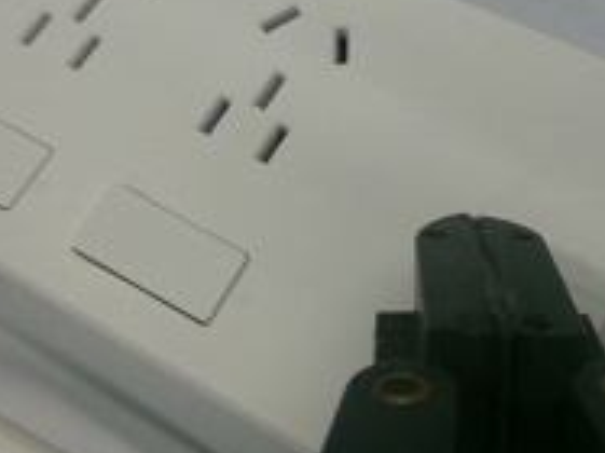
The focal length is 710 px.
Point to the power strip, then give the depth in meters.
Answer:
[211, 43], 0.140 meters

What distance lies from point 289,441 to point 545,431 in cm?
4.8

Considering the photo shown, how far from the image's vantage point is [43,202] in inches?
5.26

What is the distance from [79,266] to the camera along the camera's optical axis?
0.128m

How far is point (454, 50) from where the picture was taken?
12.9 centimetres

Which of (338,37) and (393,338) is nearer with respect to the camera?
(393,338)

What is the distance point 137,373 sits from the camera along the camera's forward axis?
13.8cm

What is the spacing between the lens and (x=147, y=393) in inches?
5.46

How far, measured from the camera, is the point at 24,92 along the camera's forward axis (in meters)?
0.144

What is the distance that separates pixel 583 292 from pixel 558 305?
0.116 ft

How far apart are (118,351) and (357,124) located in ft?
0.203

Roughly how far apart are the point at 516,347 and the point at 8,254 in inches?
3.71

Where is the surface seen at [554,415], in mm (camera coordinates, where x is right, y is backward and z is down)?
(27, -73, 21)

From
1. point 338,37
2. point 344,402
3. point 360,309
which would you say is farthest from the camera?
point 338,37

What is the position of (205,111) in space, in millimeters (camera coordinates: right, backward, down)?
(-17, -134, -21)

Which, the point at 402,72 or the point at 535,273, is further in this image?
the point at 402,72

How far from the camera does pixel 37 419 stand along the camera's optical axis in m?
0.147

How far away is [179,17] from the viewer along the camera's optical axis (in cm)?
14.3
